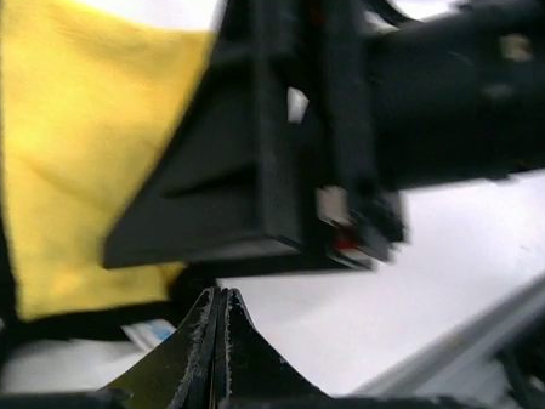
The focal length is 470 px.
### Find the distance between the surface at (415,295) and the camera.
roughly 13.1 inches

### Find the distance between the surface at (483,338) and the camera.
roughly 14.4 inches

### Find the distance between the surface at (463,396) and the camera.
roughly 12.9 inches

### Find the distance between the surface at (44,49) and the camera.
roughly 7.9 inches

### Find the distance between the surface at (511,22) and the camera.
roughly 5.5 inches

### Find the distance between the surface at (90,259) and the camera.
roughly 7.5 inches

